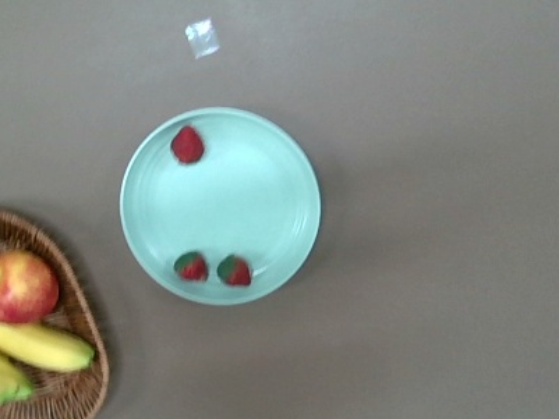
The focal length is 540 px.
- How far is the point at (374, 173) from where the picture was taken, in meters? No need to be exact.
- 0.56 m
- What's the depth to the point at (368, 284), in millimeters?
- 582 mm
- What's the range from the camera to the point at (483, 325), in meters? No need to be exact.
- 0.59 m
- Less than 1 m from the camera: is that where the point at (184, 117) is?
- yes
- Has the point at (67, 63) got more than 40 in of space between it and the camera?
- no
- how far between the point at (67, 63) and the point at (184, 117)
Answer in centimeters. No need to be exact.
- 13 cm
